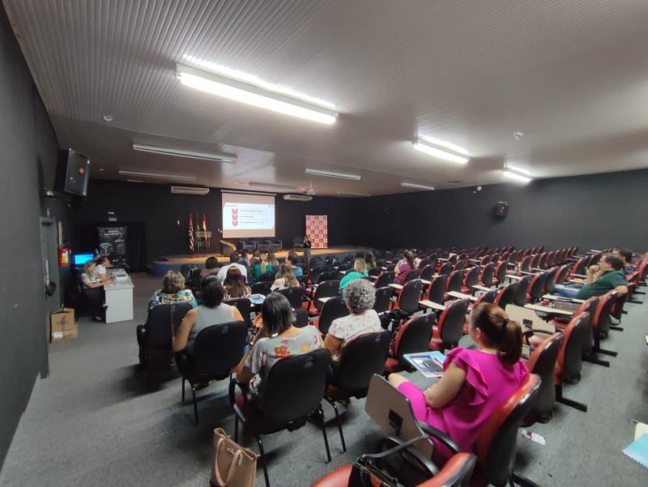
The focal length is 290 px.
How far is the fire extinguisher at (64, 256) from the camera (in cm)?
512.1
